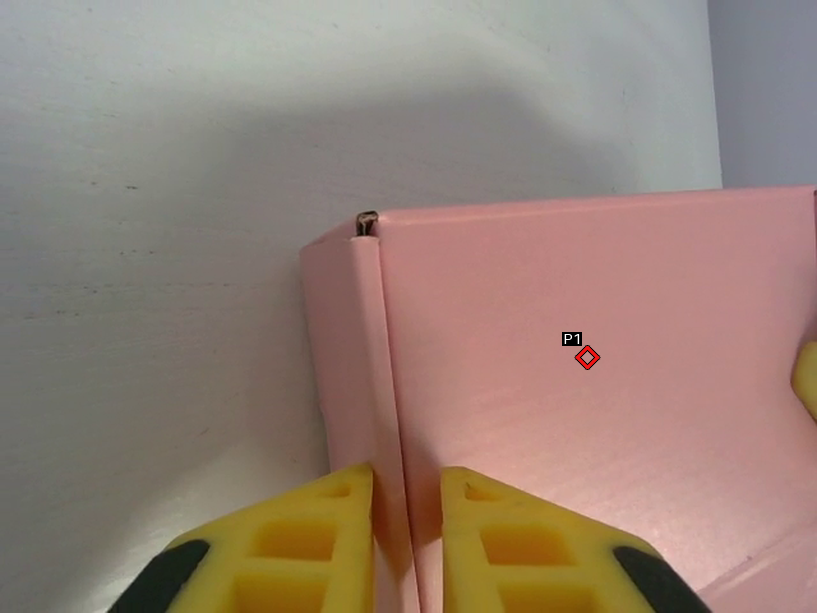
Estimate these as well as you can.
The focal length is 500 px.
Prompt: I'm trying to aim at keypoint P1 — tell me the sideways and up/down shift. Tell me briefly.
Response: Slide 3.9 cm right and 1.2 cm up.

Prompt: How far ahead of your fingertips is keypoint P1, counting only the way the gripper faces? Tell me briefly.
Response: 2.7 cm forward.

